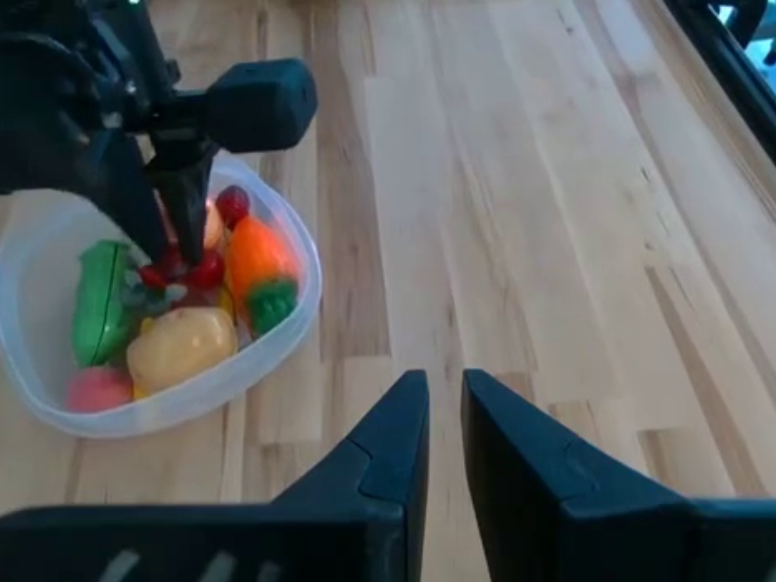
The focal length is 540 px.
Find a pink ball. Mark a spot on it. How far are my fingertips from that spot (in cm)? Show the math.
Where the fingertips would meet: at (448, 393), depth ≈ 10.9 cm
Pink ball: at (100, 383), depth ≈ 28.7 cm
Ahead = object depth − fingertip depth = 28.7 − 10.9 = 17.8 cm
Right of the fingertips ≈ -17.0 cm
Down from the fingertips ≈ 2.6 cm
Distance = √(ahead² + right² + down²) = √(17.8² + (-17.0)² + 2.6²) = 24.8 cm
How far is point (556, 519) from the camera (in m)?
0.058
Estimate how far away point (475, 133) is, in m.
0.446
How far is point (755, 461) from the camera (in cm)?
29.7
